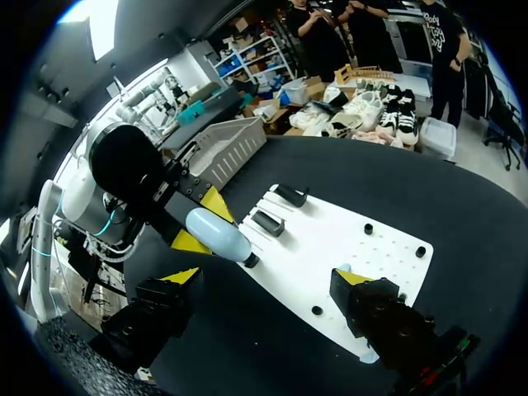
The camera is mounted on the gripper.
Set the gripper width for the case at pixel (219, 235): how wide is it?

Roughly 2.3 centimeters

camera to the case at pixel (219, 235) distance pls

Roughly 11.5 centimeters

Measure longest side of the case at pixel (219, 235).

Roughly 5.7 centimeters

